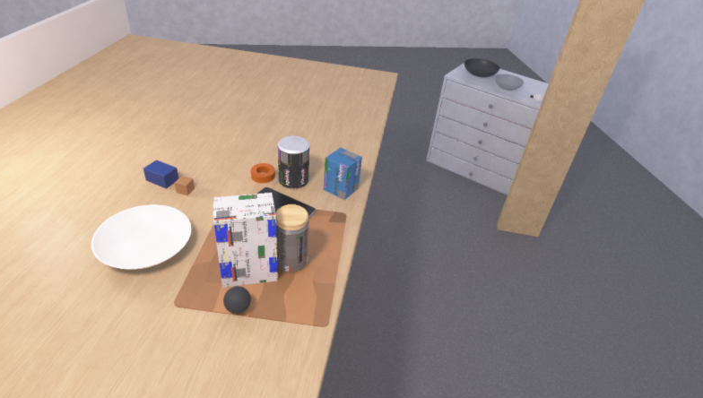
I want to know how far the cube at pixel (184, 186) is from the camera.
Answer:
From the viewpoint of this photo, the cube at pixel (184, 186) is 104.0 cm away.
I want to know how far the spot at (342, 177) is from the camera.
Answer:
From the viewpoint of this photo, the spot at (342, 177) is 105.4 cm away.
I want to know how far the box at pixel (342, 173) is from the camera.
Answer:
From the viewpoint of this photo, the box at pixel (342, 173) is 105.0 cm away.
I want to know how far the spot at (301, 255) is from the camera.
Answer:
From the viewpoint of this photo, the spot at (301, 255) is 87.3 cm away.
